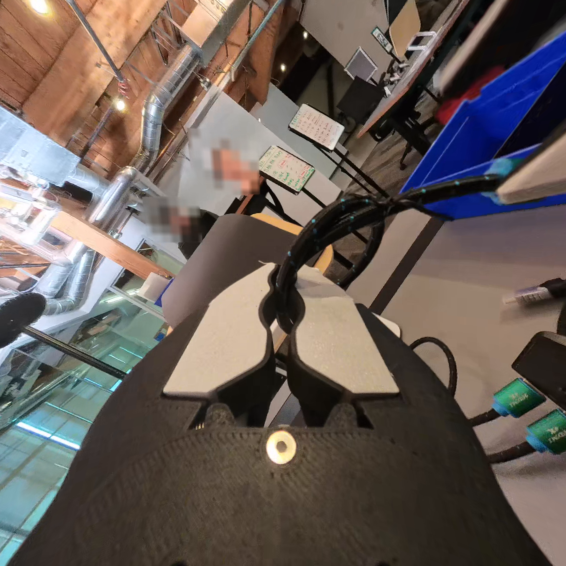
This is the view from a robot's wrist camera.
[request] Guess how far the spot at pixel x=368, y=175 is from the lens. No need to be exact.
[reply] Approximately 13 feet.
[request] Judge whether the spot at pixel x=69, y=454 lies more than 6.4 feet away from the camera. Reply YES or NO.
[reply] YES.
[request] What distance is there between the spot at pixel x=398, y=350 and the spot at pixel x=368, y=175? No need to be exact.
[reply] Approximately 15 feet.
